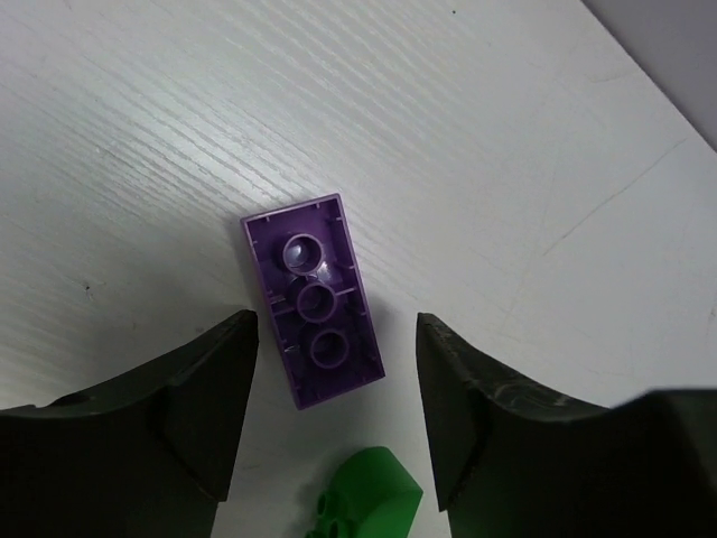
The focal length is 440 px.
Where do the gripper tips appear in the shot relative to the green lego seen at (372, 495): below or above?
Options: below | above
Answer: above
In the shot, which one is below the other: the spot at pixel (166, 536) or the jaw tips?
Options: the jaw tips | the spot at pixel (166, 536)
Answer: the spot at pixel (166, 536)
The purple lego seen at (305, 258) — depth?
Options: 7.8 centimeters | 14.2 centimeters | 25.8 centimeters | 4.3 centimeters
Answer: 14.2 centimeters
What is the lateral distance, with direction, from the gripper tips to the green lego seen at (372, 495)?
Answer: Right 1.3 centimeters
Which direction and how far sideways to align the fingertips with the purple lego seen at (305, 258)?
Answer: Left 0.9 centimeters
